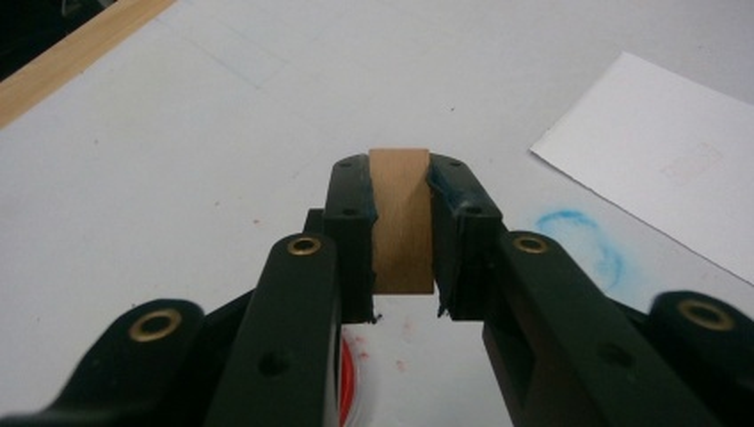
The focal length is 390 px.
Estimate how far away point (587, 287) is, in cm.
6.6
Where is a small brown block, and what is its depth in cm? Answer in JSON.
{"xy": [401, 217], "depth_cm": 10.3}
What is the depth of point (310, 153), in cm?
25.0
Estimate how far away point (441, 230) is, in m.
0.09
